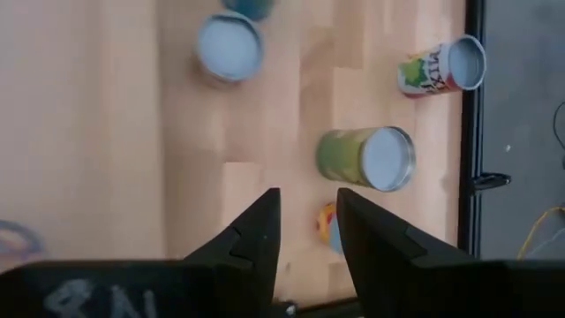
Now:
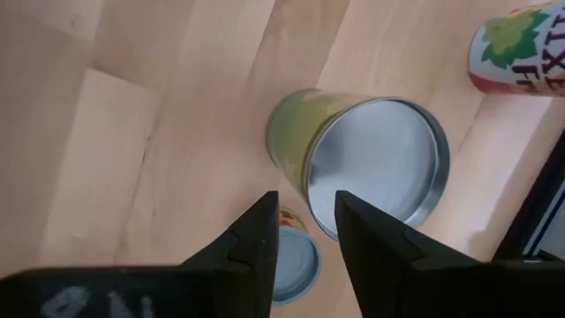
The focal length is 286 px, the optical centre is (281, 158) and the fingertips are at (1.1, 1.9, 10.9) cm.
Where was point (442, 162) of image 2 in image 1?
[411, 148]
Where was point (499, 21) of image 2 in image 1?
[405, 65]
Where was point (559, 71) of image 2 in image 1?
[440, 84]
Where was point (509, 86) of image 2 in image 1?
[424, 94]
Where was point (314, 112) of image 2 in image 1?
[352, 143]
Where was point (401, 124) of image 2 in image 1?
[389, 138]
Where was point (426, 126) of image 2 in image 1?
[400, 134]
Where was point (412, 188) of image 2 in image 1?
[400, 166]
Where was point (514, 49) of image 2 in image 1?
[418, 78]
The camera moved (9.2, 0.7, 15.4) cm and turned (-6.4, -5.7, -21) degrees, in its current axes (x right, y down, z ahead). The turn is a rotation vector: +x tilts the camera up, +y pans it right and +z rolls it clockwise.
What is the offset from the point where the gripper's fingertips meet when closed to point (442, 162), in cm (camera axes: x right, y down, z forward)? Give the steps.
Same point in image 1: (411, 148)
Lens distortion: small
Corrected for the turn = (411, 148) rotated by (6.4, 5.7, 21) degrees = (447, 171)
Parallax in y = 171 − 162 = 9 px, too small to triangulate
Depth by eye ≈ 12.7 cm
Right of the camera = (x − centre x) × depth ÷ focal length = (442 − 281) × 12.7 ÷ 286 = 7.1 cm
Down from the camera = (y − centre y) × depth ÷ focal length = (162 − 158) × 12.7 ÷ 286 = 0.2 cm
From the fingertips = (right, down, depth) − fingertips = (7.1, 0.2, 12.7) − (1.1, 1.9, 10.9) = (6.0, -1.7, 1.8) cm
Would closing now pinch that exact spot? no
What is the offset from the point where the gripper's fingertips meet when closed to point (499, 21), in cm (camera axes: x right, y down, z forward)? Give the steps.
Same point in image 1: (405, 65)
Lens distortion: small
Corrected for the turn = (405, 65) rotated by (6.4, 5.7, 21) degrees = (479, 84)
Parallax in y = 84 − 21 = 63 px
Pixels from centre = 84 − 158 = -74 px
Depth = (focal length × move down − pixels from centre × move ahead) ÷ parallax = (286 × 0.7 − (-74) × 15.4) ÷ 63 = (200.2 − (-1139.6)) ÷ 63 = 1339.8 ÷ 63 = 21.3 cm
Right of the camera ≈ 16.4 cm
Down from the camera ≈ -10.3 cm
From the fingertips = (right, down, depth) − fingertips = (16.4, -10.3, 21.3) − (1.1, 1.9, 10.9) = (15.3, -12.2, 10.4) cm
Would closing now pinch that exact spot? no
